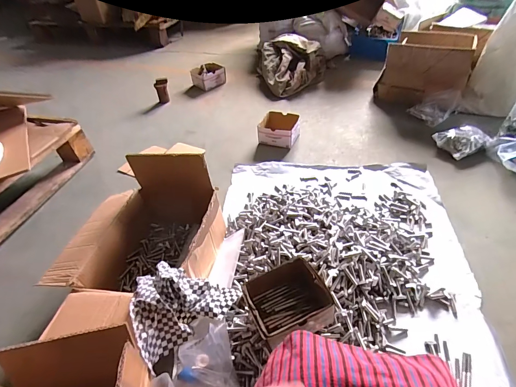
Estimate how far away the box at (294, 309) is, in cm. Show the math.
Edge pixels: (254, 322), (327, 288)
Physical size ≈ 17.2 cm
Size in pixels = √((327 − 254)² + (322 − 288)²) = 81 px
Focal length ≈ 310 px
Distance = focal length × physical size / size in pixels = 310 × 17.2 / 81 = 65.8 cm
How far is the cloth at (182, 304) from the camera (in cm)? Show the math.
Edge pixels: (145, 362), (239, 290)
Physical size ≈ 24.4 cm
Size in pixels = √((239 − 145)² + (362 − 290)²) = 118 px
Distance = focal length × physical size / size in pixels = 310 × 24.4 / 118 = 64.1 cm
